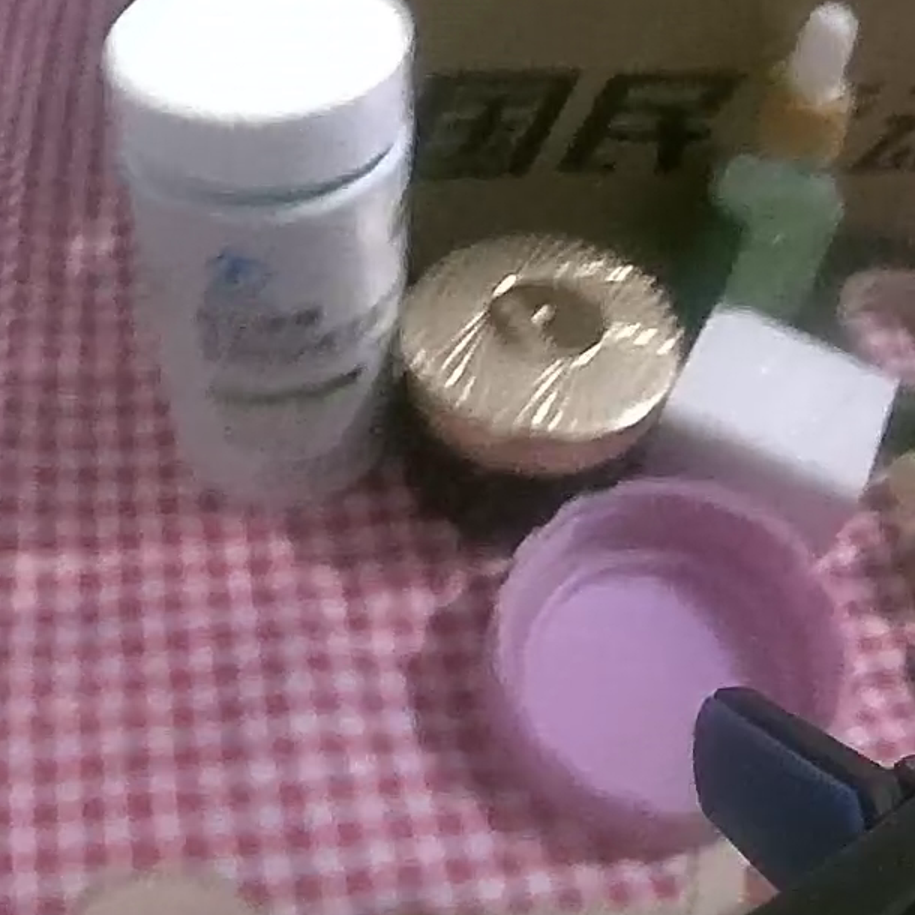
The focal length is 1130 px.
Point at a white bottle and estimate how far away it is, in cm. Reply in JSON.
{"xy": [264, 237], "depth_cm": 17.7}
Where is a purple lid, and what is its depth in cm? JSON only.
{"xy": [662, 657], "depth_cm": 21.3}
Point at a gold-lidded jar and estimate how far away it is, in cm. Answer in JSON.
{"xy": [534, 372], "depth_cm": 21.0}
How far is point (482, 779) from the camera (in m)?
0.197
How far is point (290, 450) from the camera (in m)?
0.222
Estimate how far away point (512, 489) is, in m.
0.220
